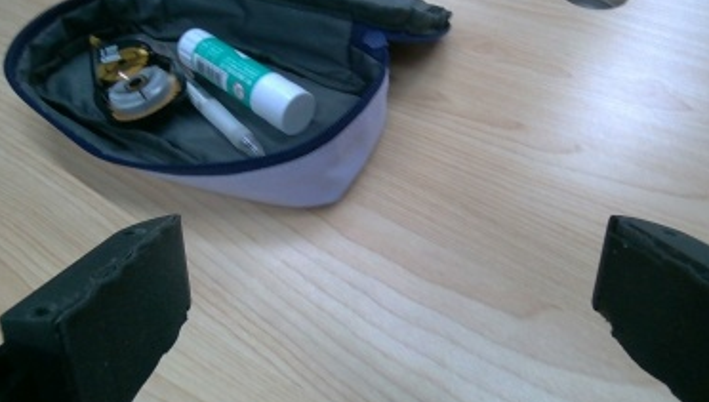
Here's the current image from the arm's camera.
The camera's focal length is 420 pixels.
1. Distance of the open grey pencil case at (241, 164) relative to point (10, 187) in metres?
around 0.15 m
2. Distance of the white pen at (223, 119) relative to the small tape roll at (132, 80) in metres?
around 0.06 m
3. Distance of the green-and-white glue stick at (243, 79) relative to point (677, 44) in metres?
around 0.28 m
4. Distance of point (20, 162) relative to point (155, 126) in metres?
around 0.09 m
5. Distance of point (448, 282) relative to point (494, 336) in metres?
around 0.03 m
6. How far does the camera sit from the open grey pencil case at (241, 164) in metres?
around 0.18 m
7. Where along the depth axis is the green-and-white glue stick at (243, 79), counting from the camera in metres?
around 0.23 m
